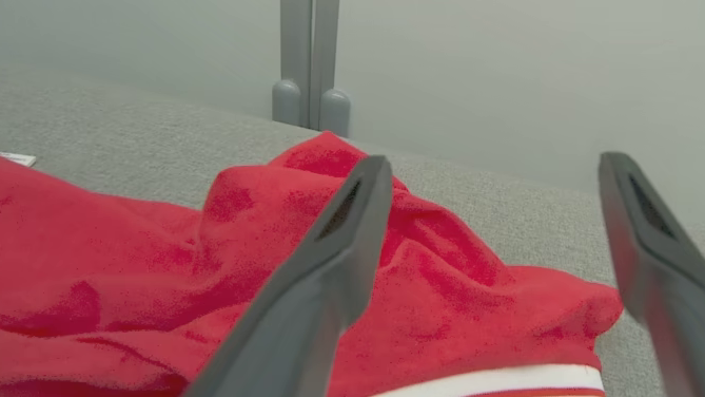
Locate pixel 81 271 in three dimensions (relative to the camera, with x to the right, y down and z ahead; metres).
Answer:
(-0.109, 0.029, 0.249)

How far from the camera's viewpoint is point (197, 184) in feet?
1.128

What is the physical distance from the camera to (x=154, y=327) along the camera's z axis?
207 millimetres

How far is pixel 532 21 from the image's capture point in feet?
1.919

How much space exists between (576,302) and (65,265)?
0.720ft

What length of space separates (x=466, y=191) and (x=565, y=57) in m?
0.339

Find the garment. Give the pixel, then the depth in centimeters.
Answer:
(11, 298), 23.2 centimeters

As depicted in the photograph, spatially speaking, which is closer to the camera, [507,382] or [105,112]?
[507,382]

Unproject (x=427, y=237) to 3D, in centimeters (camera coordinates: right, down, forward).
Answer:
(3.4, 1.7, 23.5)

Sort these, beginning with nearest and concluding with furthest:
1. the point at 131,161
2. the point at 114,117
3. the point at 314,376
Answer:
1. the point at 314,376
2. the point at 131,161
3. the point at 114,117

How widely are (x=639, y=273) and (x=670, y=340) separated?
1.2 centimetres

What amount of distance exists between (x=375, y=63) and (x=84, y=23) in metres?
0.403

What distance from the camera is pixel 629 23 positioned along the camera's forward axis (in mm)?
550

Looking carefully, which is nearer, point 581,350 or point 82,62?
point 581,350

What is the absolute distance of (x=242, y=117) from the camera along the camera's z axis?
1.397ft

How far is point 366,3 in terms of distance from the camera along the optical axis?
0.638 m

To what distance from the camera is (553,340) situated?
22.6cm

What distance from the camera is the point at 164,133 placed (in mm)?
392
